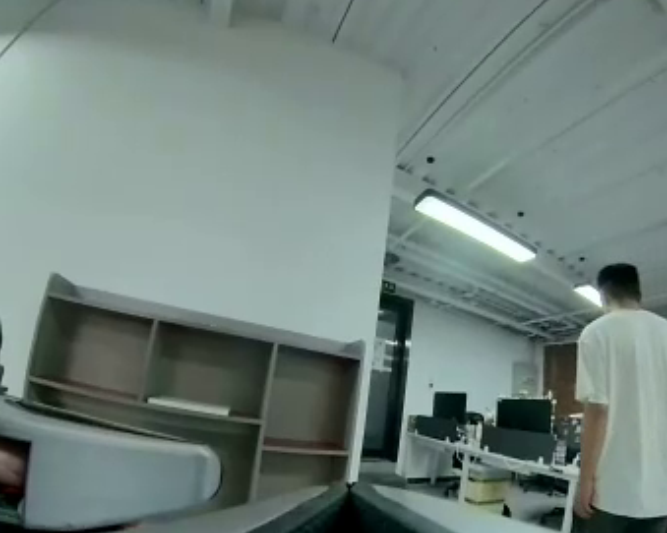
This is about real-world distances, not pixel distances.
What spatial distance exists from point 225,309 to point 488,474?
304.5cm

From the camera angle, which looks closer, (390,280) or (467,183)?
(467,183)

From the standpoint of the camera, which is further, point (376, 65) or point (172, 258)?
point (376, 65)

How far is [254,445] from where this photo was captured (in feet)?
2.414

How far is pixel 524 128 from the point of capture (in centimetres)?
174.2

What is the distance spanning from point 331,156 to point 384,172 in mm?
236

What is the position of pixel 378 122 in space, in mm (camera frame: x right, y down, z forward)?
(201, -674, 1365)

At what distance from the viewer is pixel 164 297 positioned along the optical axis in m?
0.819

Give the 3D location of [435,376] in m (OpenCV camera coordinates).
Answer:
(1.534, 1.604, 4.044)

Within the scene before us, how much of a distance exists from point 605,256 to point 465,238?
1627mm

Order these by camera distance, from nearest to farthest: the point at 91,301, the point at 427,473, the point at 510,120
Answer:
the point at 91,301, the point at 510,120, the point at 427,473

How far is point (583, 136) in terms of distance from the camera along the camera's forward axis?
161.2cm

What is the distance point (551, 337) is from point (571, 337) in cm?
35.1

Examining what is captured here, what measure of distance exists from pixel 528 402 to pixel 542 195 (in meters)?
1.806

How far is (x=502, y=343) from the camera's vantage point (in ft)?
14.913

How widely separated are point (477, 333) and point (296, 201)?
4.413 meters

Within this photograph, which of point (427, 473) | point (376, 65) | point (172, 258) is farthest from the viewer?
point (427, 473)

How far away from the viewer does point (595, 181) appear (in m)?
1.879

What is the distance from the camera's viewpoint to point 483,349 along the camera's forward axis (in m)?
4.412

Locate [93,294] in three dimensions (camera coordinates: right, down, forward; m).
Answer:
(-0.695, 0.047, 0.740)

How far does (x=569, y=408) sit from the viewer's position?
3694mm

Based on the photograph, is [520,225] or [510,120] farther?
[520,225]

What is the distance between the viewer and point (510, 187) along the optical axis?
2260mm
